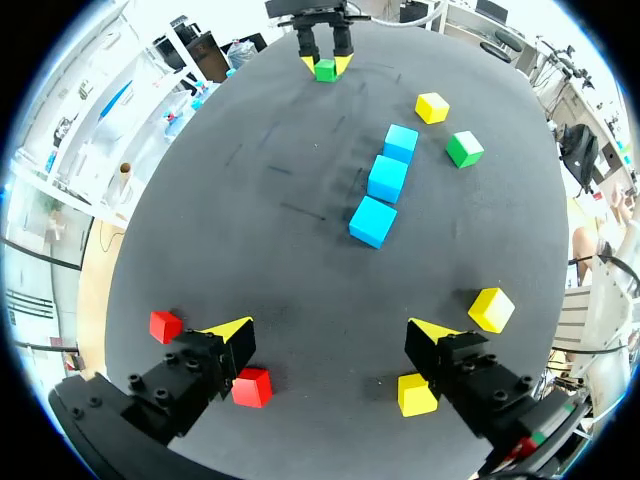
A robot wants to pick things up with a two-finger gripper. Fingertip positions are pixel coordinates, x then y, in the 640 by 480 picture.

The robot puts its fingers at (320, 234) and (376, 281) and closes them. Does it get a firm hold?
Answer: No

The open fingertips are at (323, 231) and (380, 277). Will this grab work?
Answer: No

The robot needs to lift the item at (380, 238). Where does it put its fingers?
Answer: [[346, 213], [397, 240]]

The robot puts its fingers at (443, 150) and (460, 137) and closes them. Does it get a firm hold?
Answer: Yes

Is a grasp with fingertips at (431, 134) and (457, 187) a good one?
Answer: No

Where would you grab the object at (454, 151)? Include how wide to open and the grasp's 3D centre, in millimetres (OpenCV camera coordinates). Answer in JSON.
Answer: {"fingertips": [[434, 149], [485, 159]], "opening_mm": 73, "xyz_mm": [155, -106, 195]}

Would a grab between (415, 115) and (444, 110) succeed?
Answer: Yes

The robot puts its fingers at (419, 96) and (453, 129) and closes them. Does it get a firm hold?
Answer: Yes

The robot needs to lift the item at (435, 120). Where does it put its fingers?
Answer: [[410, 101], [440, 128]]

